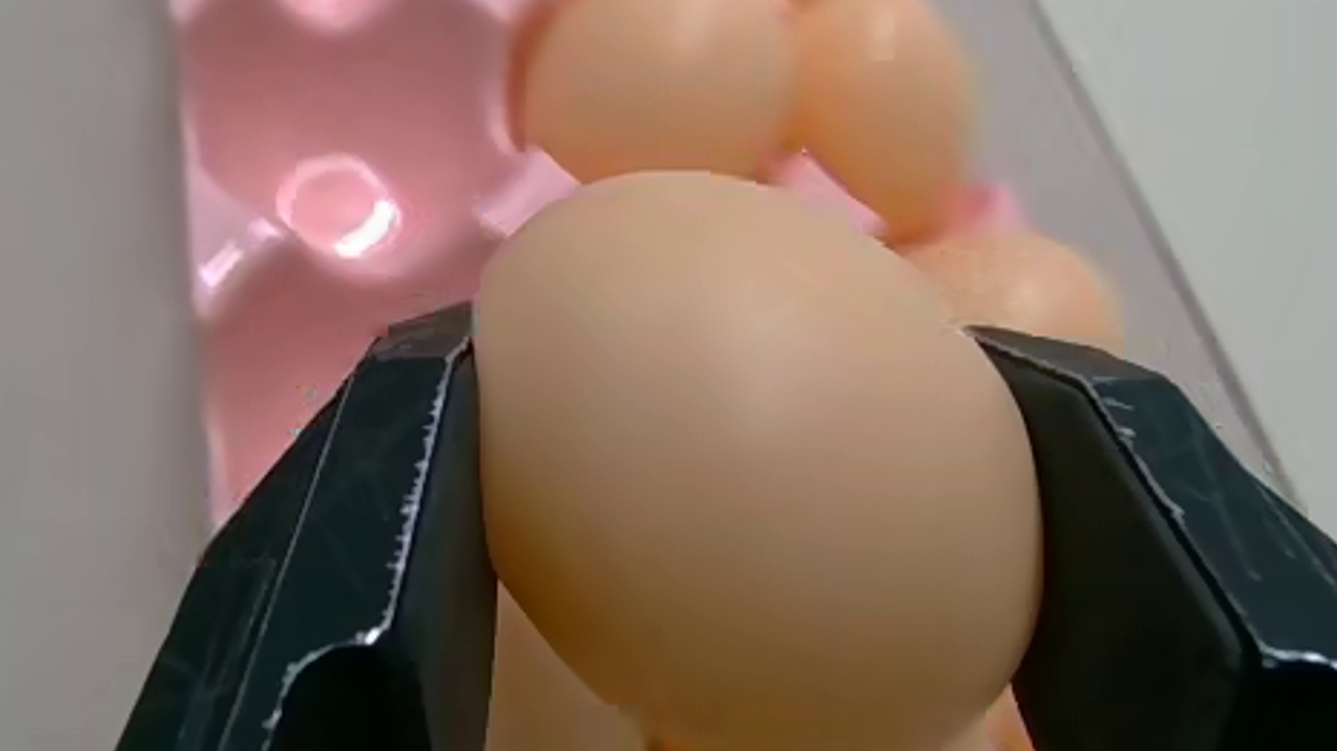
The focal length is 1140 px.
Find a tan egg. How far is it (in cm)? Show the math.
Position in the image: (763, 507)
Opposite edges: (485, 485), (1031, 461)
Apparent span = sqrt((1031 - 485)^2 + (485 - 461)^2) = 547 px
True span ≈ 3.8 cm
Distance from the camera = focal length * true span / apparent span = 1140 * 3.8 / 547 = 7.9 cm
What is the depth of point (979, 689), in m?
0.076
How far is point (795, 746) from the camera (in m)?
0.075
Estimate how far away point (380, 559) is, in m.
0.063
